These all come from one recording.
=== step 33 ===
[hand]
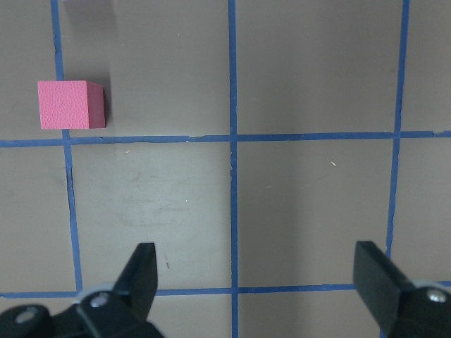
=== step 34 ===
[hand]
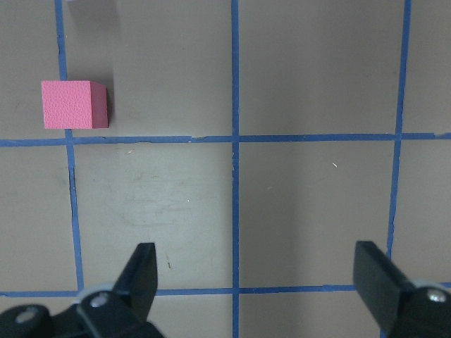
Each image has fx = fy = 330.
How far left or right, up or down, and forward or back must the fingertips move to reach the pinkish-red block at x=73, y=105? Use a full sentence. To touch the pinkish-red block at x=73, y=105, the robot must shift its gripper 21.4 cm to the left, 6.3 cm up and 26.4 cm forward.
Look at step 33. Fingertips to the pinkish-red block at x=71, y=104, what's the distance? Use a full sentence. Measured at the fingertips, my distance to the pinkish-red block at x=71, y=104 is 34.4 cm.
